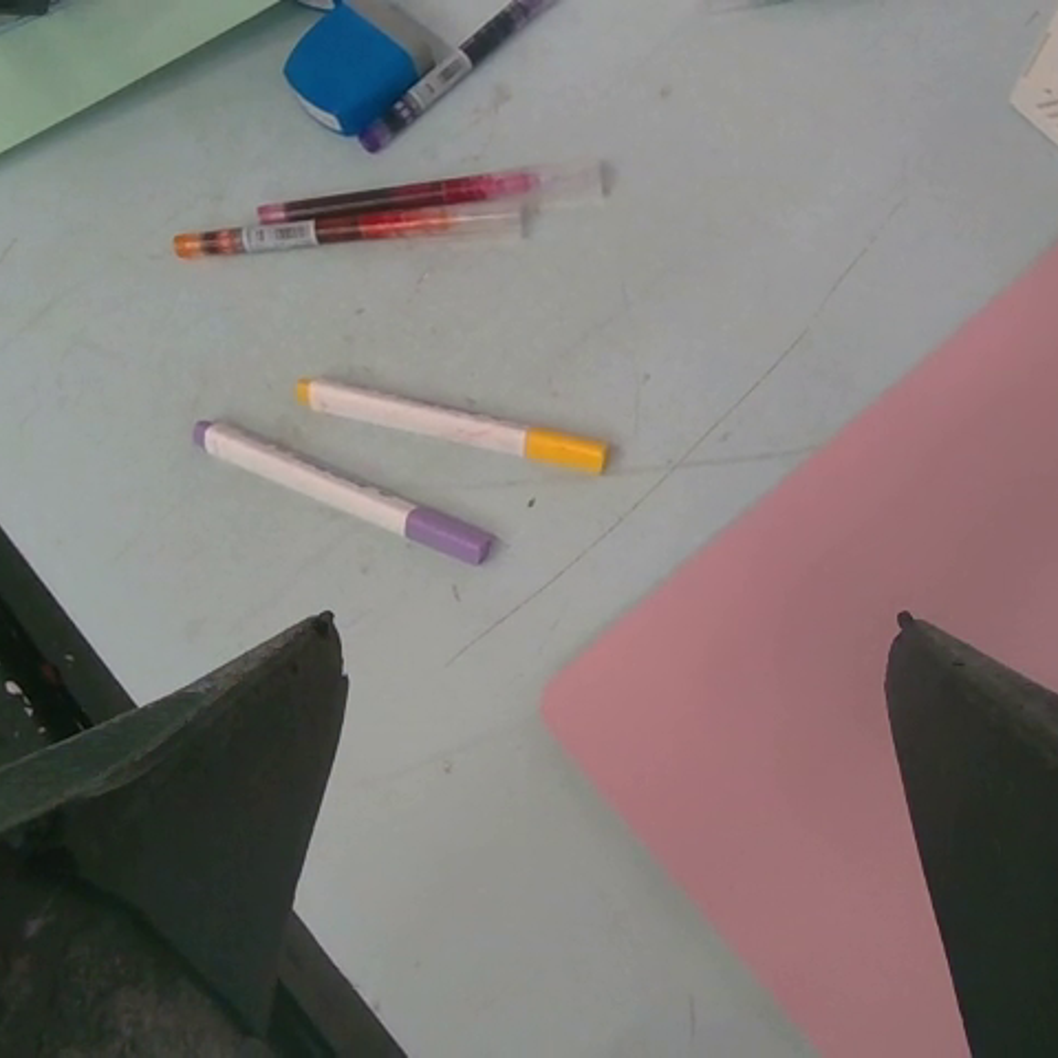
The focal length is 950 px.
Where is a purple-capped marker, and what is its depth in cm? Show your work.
Position in the image: (437, 530)
Endpoints: (195, 431), (488, 552)
Size in the image = √((488 − 195)² + (552 − 431)²) = 317 px
True size ≈ 12.3 cm
Distance = focal length × true size ÷ size in the image = 950 × 12.3 ÷ 317 = 36.9 cm
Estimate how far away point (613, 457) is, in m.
0.37
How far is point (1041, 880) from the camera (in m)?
0.09
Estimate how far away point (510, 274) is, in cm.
38.7
